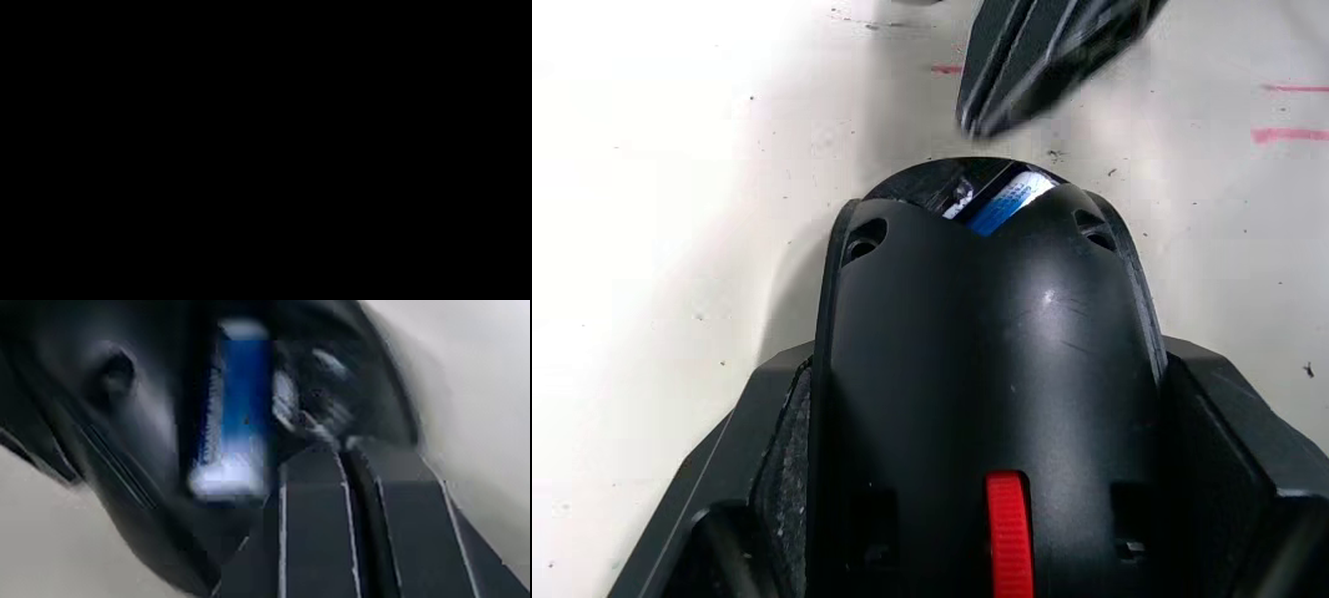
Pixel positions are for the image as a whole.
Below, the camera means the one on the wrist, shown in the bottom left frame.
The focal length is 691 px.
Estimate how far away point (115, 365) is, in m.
0.11
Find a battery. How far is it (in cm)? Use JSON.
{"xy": [234, 412], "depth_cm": 10.8}
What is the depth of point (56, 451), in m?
0.12
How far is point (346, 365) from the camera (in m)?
0.12
